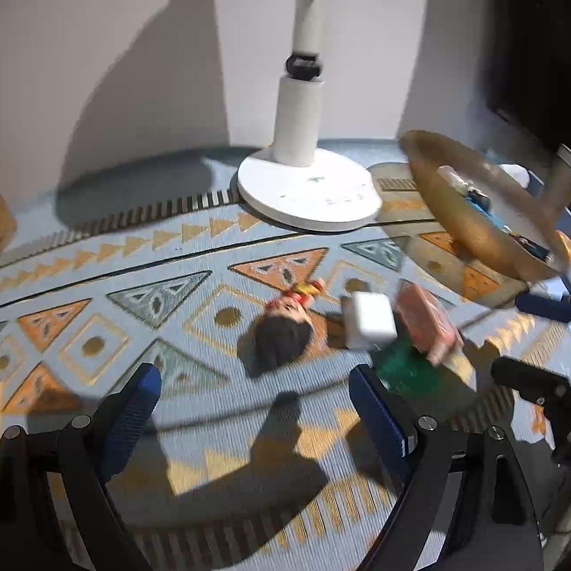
(1) Compared to 4 cm, is the small cartoon figurine at (283,332) wider? (Y/N)
Solution: N
